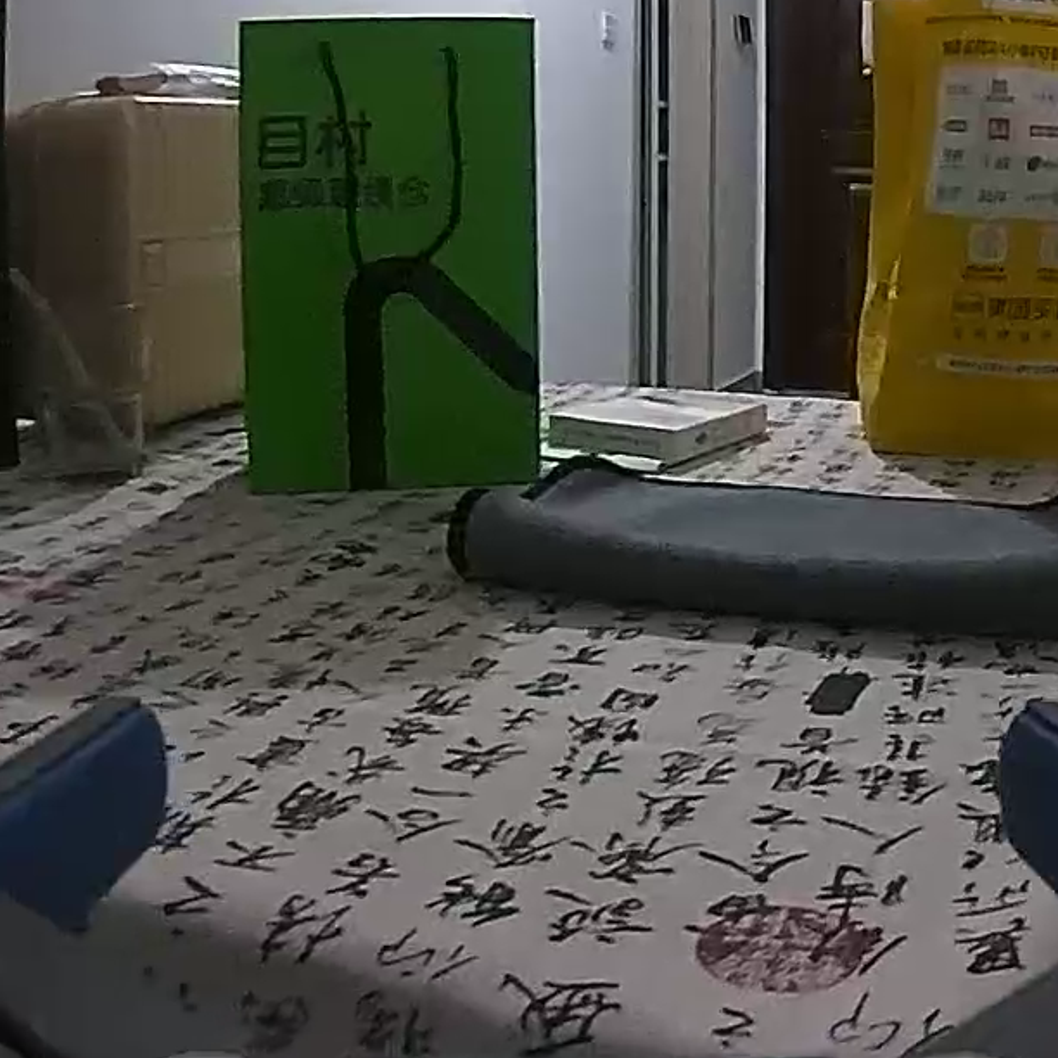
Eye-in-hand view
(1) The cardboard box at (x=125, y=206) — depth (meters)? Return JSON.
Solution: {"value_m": 0.794}
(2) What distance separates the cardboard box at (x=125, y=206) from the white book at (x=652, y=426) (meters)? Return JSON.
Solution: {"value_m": 0.370}
